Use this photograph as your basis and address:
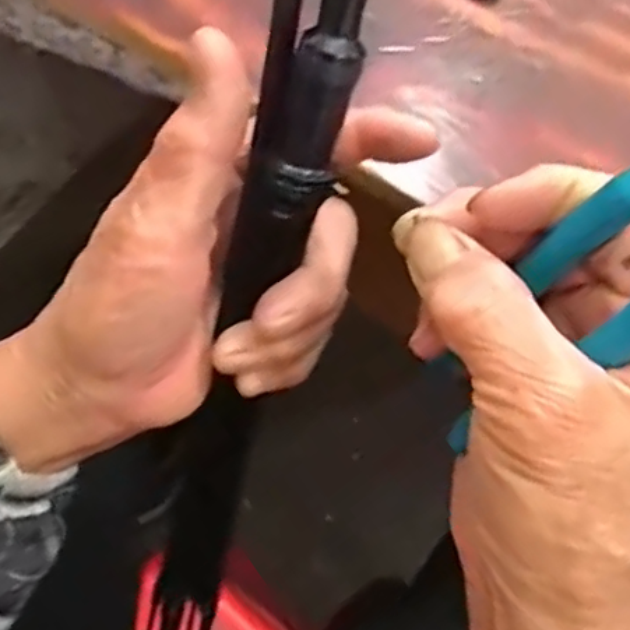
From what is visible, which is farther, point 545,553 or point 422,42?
point 422,42

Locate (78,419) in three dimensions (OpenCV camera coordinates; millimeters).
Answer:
(-74, 33, 255)

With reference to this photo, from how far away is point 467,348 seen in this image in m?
0.19

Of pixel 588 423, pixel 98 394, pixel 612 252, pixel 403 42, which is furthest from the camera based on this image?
pixel 403 42

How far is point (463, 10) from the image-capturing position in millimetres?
392

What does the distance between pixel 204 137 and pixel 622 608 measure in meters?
0.16

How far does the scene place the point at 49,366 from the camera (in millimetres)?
247

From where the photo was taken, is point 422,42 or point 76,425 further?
point 422,42

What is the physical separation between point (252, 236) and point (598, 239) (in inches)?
3.99

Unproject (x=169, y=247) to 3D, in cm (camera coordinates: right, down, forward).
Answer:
(-4.0, -1.9, 22.2)

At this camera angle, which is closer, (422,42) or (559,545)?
(559,545)

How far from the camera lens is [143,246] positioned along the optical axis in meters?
0.22

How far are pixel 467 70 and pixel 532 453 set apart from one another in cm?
24.5

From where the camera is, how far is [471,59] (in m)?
0.38

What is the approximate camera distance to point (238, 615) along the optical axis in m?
0.57

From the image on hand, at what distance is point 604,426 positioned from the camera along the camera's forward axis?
0.603 ft

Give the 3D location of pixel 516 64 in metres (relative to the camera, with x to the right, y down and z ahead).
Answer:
(0.096, -0.120, 0.380)

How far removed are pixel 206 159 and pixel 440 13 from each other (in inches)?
8.83

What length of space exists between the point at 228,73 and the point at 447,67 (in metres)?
0.20

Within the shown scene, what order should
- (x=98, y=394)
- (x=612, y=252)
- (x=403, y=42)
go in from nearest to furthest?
(x=612, y=252)
(x=98, y=394)
(x=403, y=42)

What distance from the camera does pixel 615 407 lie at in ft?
0.61

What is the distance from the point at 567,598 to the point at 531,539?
0.061ft

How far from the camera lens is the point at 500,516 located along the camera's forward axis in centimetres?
19.3
